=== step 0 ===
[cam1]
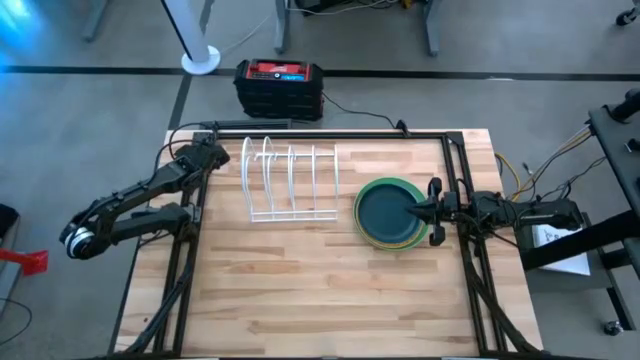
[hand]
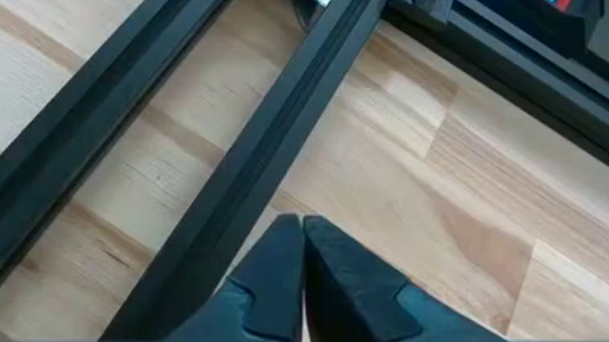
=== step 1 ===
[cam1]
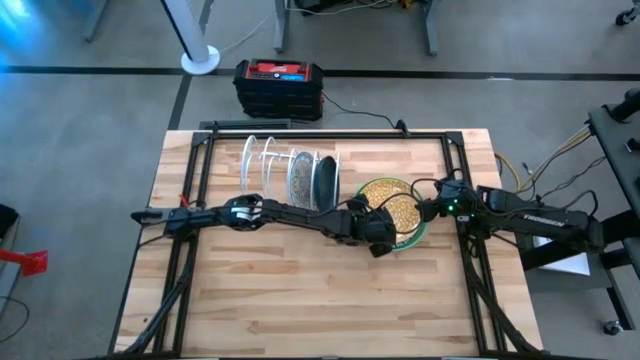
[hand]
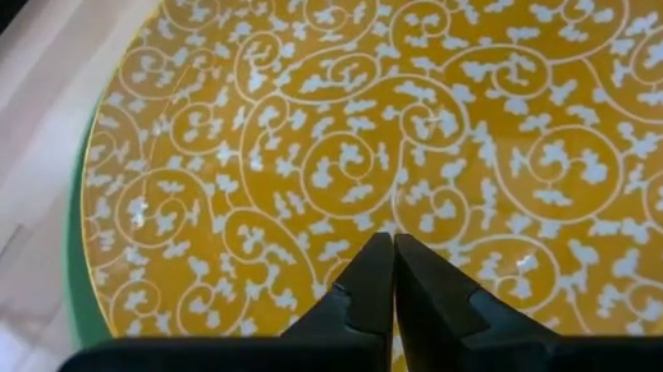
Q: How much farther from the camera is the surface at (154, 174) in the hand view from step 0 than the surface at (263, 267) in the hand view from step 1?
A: 29 millimetres
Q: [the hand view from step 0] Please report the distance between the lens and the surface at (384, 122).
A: ~213 millimetres
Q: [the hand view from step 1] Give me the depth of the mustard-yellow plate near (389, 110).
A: ~151 millimetres
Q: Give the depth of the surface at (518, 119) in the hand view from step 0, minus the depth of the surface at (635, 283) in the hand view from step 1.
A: 127 millimetres
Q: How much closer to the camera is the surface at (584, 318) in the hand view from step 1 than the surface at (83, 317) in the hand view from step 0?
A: 46 millimetres
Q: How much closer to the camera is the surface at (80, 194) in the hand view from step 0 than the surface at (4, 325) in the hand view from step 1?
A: 41 millimetres
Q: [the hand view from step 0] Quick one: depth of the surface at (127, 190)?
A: ~171 millimetres
